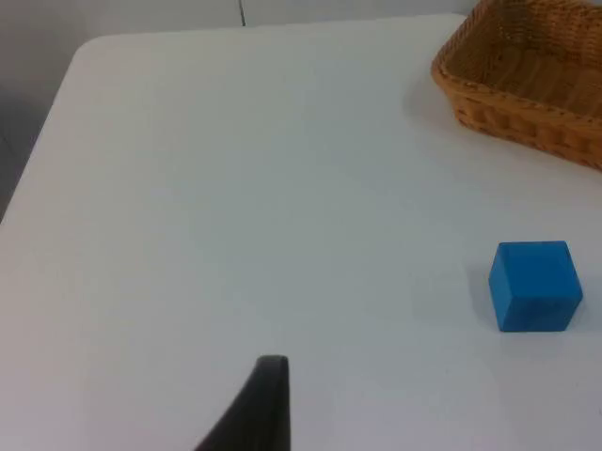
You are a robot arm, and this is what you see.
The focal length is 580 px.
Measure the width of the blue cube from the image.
0.068 m
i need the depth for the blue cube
0.408 m
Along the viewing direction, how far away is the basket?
0.513 m
